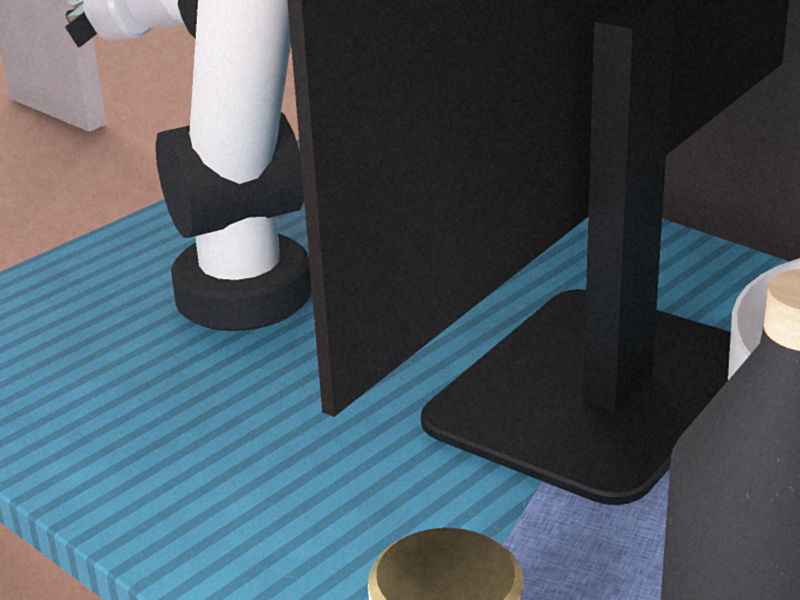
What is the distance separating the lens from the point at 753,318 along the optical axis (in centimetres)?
88.6

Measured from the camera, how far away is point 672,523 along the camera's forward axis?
0.526 metres

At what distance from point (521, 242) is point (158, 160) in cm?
36.3

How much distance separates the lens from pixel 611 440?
2.994 ft

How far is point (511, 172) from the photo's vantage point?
31.01 inches

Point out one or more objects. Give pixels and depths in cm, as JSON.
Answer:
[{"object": "monitor", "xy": [492, 181], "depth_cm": 77.3}]

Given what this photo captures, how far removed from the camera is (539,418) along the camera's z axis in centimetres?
93.7

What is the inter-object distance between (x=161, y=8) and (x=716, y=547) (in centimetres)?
86.0

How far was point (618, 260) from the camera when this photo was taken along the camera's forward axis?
2.896ft

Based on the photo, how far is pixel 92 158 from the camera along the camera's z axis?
351.3 centimetres

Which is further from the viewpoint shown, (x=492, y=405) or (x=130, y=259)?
(x=130, y=259)

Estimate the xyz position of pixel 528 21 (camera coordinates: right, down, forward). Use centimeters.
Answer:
(7.0, -15.2, 75.7)

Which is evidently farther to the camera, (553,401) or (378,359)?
(553,401)

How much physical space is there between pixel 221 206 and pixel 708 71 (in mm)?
364

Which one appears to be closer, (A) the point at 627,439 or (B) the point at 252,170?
(A) the point at 627,439

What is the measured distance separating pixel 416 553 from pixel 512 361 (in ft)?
1.125

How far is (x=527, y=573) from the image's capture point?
0.820 m

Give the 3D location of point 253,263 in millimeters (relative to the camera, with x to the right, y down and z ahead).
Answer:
(-113, -28, 1067)
